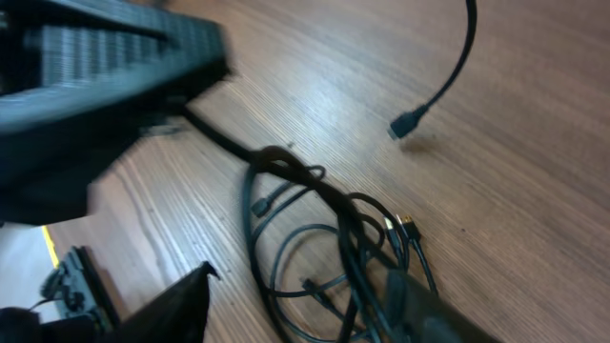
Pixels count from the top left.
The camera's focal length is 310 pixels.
[request] What is the Euclidean distance from the gripper fingertips to the black plug at x=403, y=125? Measure in inches. Digits only.
[reply] 10.0
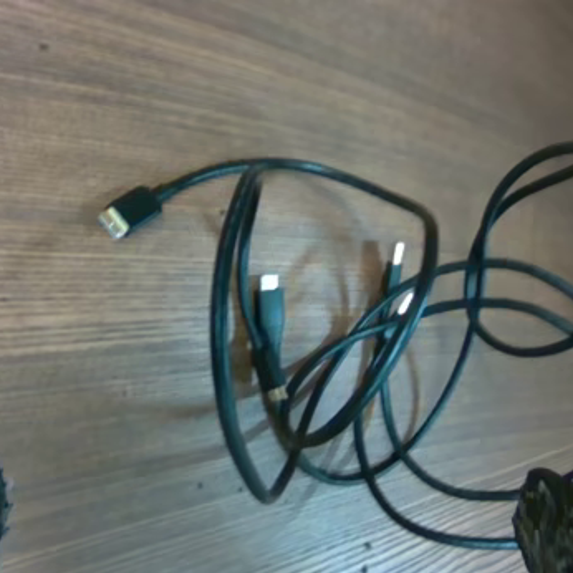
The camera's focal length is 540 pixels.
[request] What is the Euclidean distance from the gripper fingertips to the black USB plug at x=133, y=207? Measure in inches. Digits only.
[reply] 6.3
